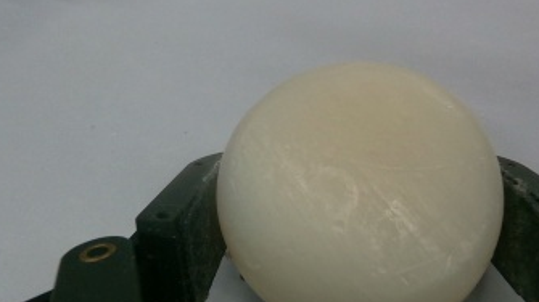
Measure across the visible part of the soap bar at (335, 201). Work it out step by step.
Actual span ≈ 6.1 cm
Edge pixels: (218, 201), (502, 201)
Span in pixels = 502 − 218 = 284 px
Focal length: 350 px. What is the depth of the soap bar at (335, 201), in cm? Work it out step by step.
Distance from the camera = focal length × actual span / span in pixels = 350 × 6.1 / 284 = 7.5 cm
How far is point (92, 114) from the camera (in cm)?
13.1
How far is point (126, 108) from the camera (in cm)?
13.1
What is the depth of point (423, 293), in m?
0.064
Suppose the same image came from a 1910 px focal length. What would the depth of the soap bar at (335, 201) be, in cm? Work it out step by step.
Distance from the camera = focal length × actual span / span in pixels = 1910 × 6.1 / 284 = 41.0 cm
